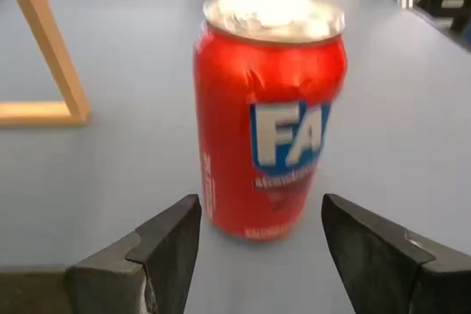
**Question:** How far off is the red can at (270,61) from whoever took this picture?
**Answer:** ~96mm

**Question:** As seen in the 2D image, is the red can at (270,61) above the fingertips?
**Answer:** yes

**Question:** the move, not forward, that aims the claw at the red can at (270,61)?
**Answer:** 2mm to the right, 54mm up

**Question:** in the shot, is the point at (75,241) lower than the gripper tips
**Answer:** yes

